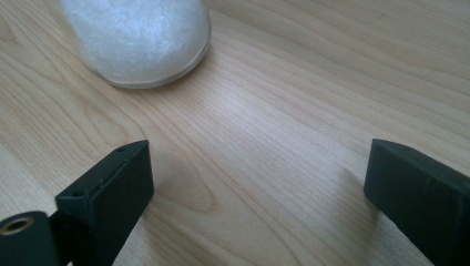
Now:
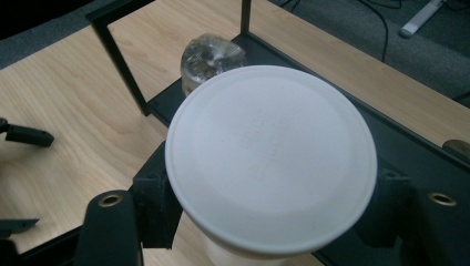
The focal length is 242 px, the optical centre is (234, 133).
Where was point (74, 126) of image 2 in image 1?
out of view
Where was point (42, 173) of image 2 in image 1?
out of view
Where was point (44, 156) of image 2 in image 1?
out of view
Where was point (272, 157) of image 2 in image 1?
out of view
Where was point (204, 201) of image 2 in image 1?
out of view
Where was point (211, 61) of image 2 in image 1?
out of view
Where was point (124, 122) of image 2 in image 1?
out of view
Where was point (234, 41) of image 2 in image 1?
out of view
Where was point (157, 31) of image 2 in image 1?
out of view
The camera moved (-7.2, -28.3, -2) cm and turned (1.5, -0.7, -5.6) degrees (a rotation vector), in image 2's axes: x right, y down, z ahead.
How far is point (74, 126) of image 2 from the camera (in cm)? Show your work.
Same point in image 1: out of view, so can't triangulate
Depth ≈ 30.4 cm
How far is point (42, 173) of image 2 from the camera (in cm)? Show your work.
Same point in image 1: out of view, so can't triangulate
Depth ≈ 27.3 cm
